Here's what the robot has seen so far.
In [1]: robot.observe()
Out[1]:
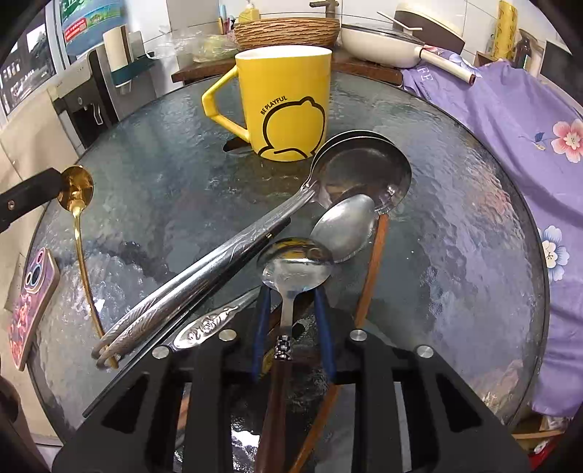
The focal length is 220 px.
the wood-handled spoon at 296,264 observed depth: 12.7cm
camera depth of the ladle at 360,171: 13.9cm
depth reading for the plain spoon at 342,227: 13.6cm
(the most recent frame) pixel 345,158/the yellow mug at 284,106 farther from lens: the yellow mug at 284,106
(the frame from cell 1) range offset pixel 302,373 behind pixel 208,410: 6.6cm
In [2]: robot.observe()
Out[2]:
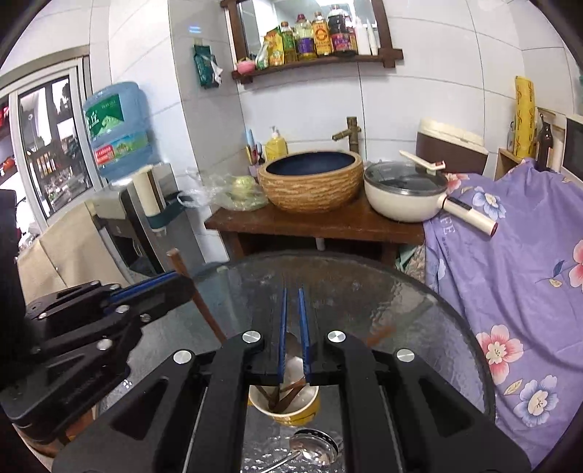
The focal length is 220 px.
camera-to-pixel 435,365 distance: 27.3cm
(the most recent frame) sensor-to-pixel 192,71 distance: 65.3cm
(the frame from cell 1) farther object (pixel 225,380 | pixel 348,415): pixel 348,415
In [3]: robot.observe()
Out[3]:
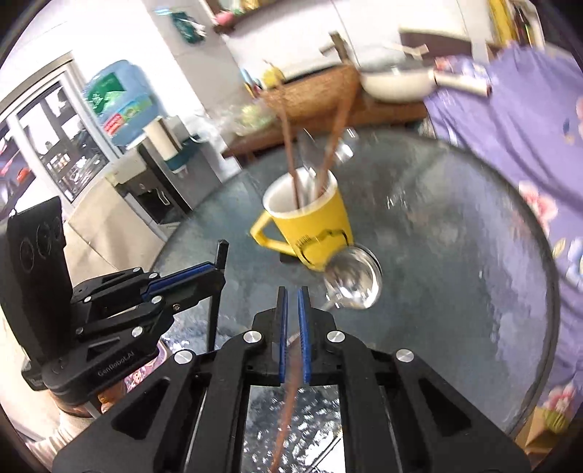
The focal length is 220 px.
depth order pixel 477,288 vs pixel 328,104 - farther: pixel 328,104
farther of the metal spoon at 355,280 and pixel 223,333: pixel 223,333
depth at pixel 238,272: 35.0cm
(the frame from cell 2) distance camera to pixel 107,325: 6.9cm
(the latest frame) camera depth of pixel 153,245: 105.7cm
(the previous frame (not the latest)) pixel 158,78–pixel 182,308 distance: 84.7cm
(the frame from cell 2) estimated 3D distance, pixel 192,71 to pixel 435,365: 114.5cm
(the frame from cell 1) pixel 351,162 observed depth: 13.7cm
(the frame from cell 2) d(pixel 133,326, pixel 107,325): 1.4cm
